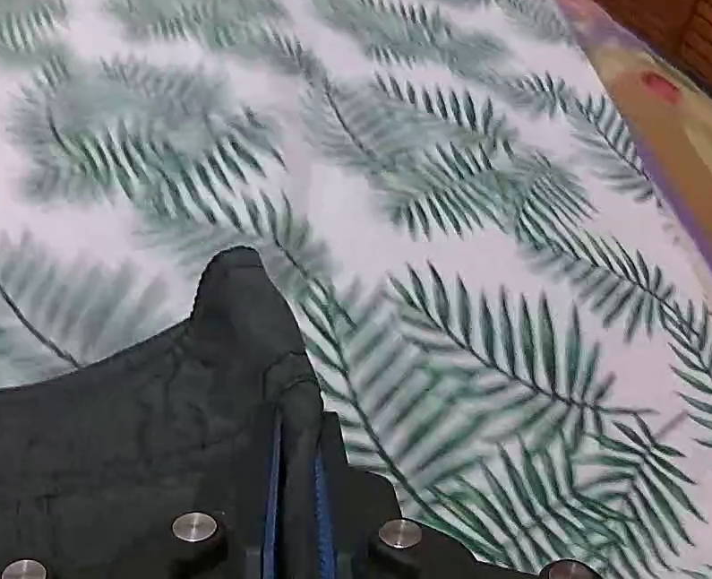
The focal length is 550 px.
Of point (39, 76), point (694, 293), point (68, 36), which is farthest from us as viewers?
point (68, 36)

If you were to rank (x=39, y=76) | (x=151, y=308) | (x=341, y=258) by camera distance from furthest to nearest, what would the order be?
(x=39, y=76)
(x=341, y=258)
(x=151, y=308)

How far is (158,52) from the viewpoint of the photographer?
0.377 meters

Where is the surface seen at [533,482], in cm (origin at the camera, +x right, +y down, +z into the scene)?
(7.3, 7.8, 20.7)

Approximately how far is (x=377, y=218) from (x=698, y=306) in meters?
0.204

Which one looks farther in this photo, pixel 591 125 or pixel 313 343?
pixel 591 125

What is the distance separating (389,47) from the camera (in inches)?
17.22

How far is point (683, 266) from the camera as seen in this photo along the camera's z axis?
309mm

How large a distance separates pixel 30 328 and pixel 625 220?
13.65 inches

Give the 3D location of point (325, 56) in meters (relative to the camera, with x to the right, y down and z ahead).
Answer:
(-0.021, -0.183, 0.406)

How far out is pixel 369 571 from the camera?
72mm

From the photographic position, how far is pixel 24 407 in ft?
0.587

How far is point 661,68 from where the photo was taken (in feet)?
1.457

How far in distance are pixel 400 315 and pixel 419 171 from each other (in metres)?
0.111

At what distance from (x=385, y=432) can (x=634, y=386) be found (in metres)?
0.132

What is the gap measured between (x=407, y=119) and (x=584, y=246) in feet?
0.474

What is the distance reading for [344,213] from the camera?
0.288 m

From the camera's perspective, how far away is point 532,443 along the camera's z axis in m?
0.219

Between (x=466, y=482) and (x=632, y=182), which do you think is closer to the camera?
(x=466, y=482)

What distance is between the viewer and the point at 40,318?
212 millimetres

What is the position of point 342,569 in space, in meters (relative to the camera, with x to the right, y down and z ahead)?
(-0.001, 0.040, 0.071)

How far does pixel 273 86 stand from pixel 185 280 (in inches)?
7.23

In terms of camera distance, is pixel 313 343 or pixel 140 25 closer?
pixel 313 343
